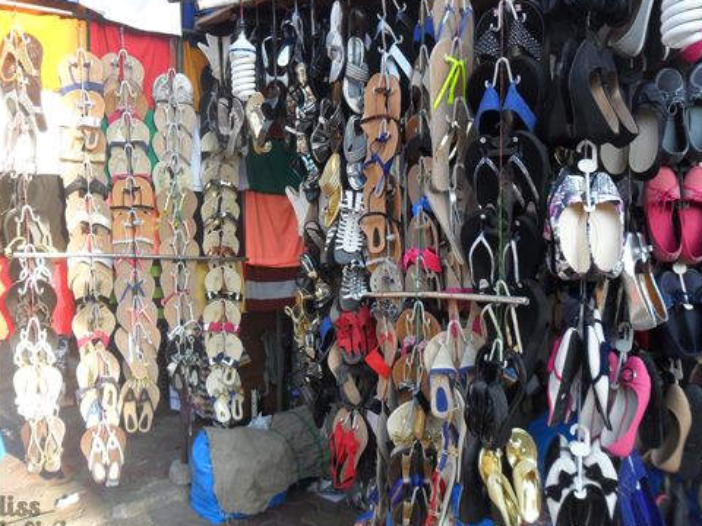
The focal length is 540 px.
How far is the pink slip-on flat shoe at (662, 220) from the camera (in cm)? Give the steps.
Opposite edges: (662, 166), (662, 262)
Actual size across the line of sight ≈ 27.7 cm
Apparent size = 262 − 166 = 96 px
Distance from the camera = focal length × actual size / apparent size = 540 × 27.7 / 96 = 155.8 cm
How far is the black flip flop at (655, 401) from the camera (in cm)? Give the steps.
Opposite edges: (647, 353), (647, 450)
Actual size across the line of sight ≈ 28.3 cm
Apparent size = 450 − 353 = 97 px
Distance from the camera = focal length × actual size / apparent size = 540 × 28.3 / 97 = 157.5 cm
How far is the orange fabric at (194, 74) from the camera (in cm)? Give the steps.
Opposite edges: (194, 44), (196, 110)
Actual size across the line of sight ≈ 36.4 cm
Apparent size = √((196 − 194)² + (110 − 44)²) = 66 px
Distance from the camera = focal length × actual size / apparent size = 540 × 36.4 / 66 = 297.8 cm
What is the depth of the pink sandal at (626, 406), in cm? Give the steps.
Opposite edges: (643, 360), (613, 456)
Actual size across the line of sight ≈ 28.6 cm
Apparent size = √((643 − 613)² + (456 − 360)²) = 101 px
Distance from the camera = focal length × actual size / apparent size = 540 × 28.6 / 101 = 152.9 cm
